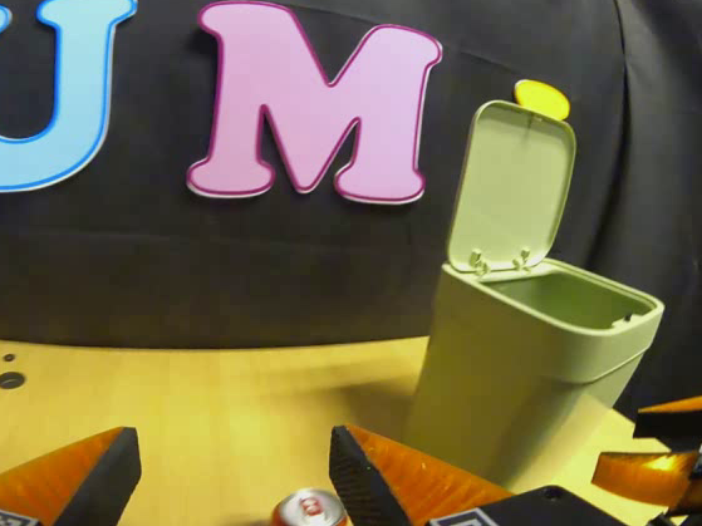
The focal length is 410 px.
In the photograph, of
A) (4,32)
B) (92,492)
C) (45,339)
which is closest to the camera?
(92,492)

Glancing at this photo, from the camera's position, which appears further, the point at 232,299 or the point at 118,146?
the point at 232,299

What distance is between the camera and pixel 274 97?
0.496m

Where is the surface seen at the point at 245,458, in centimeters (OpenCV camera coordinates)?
(-11.1, 27.1, 42.3)

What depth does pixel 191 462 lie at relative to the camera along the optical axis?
15.49 inches

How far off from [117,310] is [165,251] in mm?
138

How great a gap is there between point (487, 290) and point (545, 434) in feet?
0.484

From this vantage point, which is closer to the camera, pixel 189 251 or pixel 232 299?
pixel 189 251

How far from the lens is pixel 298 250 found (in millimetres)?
600

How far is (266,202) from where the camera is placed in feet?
1.801

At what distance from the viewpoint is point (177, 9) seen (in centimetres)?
39.7

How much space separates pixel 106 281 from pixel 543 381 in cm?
55.7

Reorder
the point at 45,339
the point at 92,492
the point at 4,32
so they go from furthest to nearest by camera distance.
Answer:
the point at 45,339 > the point at 4,32 > the point at 92,492

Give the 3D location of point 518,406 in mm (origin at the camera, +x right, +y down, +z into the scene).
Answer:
(145, 129, 294)

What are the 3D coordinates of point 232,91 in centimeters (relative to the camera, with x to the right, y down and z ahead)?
(-14.3, -26.0, 47.1)

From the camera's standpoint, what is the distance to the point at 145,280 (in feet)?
1.721

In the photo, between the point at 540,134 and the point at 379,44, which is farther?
the point at 379,44

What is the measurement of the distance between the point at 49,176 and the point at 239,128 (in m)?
0.266

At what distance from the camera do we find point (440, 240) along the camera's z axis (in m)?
0.682

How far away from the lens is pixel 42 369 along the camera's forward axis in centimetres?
47.1

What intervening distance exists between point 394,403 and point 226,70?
595 millimetres

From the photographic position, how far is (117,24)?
37.0cm

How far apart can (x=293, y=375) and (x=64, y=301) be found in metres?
0.389
